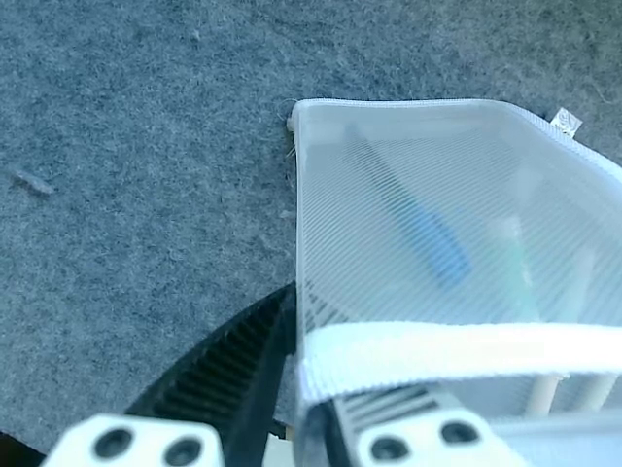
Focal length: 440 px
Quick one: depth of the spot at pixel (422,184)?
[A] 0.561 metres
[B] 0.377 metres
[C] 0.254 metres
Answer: [C] 0.254 metres
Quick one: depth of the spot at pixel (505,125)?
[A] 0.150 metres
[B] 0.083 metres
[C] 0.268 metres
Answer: [C] 0.268 metres
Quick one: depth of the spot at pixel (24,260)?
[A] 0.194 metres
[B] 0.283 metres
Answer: [B] 0.283 metres
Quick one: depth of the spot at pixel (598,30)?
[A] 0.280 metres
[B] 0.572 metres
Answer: [A] 0.280 metres
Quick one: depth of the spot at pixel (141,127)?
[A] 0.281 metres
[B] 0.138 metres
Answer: [A] 0.281 metres
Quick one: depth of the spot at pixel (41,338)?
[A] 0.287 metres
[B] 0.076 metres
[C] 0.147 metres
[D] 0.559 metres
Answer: [A] 0.287 metres
